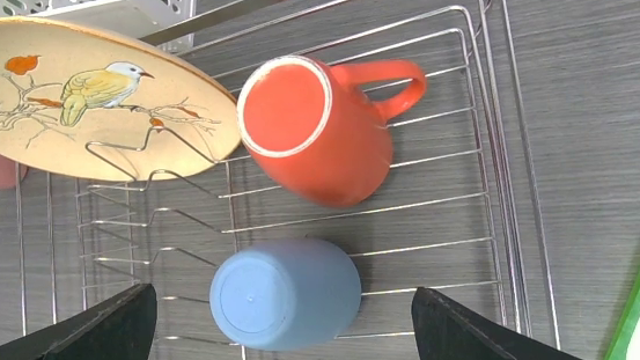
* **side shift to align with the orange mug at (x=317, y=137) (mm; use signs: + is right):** 17
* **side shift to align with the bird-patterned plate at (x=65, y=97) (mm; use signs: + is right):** -153
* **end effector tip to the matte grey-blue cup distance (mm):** 86
